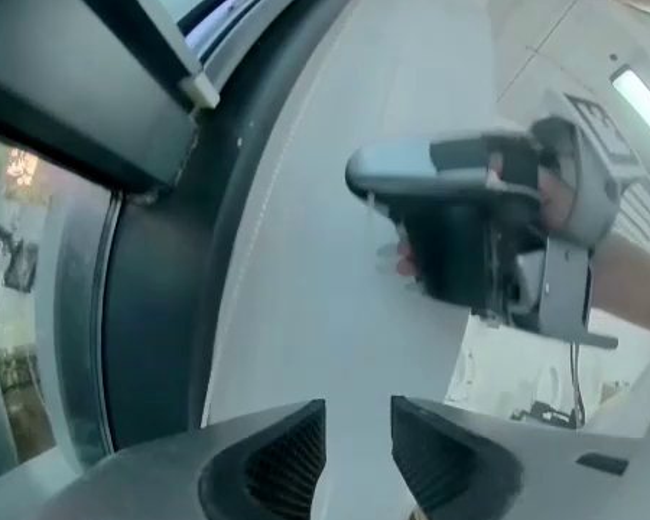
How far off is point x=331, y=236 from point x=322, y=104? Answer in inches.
Point x=322, y=104 and point x=331, y=236 sit about 5.8 inches from each other.
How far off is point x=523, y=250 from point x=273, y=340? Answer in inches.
Point x=273, y=340 and point x=523, y=250 sit about 8.0 inches from each other.
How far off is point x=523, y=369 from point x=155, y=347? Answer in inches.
Point x=155, y=347 and point x=523, y=369 sit about 90.9 inches from each other.
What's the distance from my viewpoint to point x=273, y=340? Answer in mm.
The estimated depth of point x=273, y=340 from the camera is 195 millimeters.
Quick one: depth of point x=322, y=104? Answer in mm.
In this image, the depth of point x=322, y=104 is roughly 218 millimeters.
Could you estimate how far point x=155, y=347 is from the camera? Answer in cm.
Along the camera's viewing axis, point x=155, y=347 is 16.3 centimeters out.
